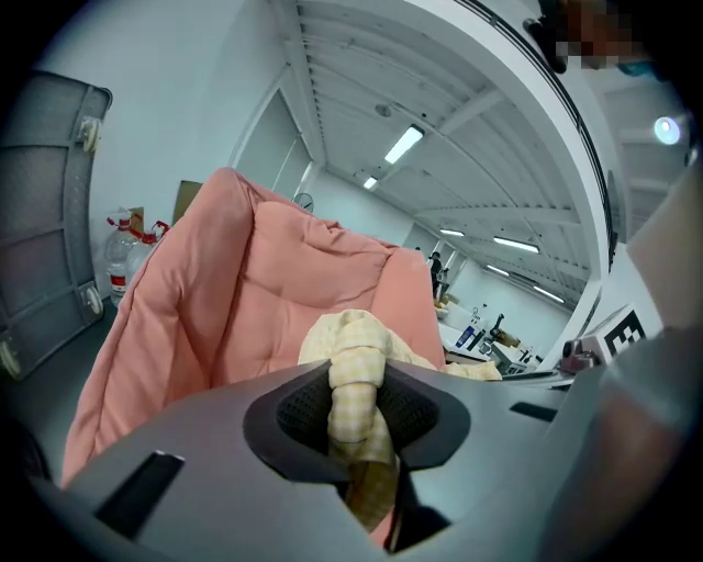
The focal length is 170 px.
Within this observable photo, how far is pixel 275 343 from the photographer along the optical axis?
349 mm

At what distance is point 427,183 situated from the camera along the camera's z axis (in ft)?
10.573

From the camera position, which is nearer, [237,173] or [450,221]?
[237,173]

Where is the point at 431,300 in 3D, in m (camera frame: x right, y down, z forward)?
(0.225, 0.061, 0.431)

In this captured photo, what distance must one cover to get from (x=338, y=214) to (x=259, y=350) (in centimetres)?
504.4

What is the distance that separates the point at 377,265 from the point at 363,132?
10.845 feet

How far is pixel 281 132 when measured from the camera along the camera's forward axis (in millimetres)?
2112

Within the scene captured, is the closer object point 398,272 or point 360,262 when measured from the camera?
point 360,262

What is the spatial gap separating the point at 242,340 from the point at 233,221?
250mm

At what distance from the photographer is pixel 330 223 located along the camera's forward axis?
1.363 ft

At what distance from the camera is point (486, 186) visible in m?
2.116

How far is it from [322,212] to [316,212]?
0.556 feet

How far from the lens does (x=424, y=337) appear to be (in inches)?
14.92

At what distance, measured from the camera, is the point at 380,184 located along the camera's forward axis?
4589 millimetres

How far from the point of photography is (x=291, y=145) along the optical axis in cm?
269.0

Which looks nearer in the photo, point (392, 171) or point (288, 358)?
point (288, 358)

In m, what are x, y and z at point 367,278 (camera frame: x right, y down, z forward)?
(0.047, 0.000, 0.440)

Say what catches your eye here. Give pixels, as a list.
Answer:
- cloth [354, 390]
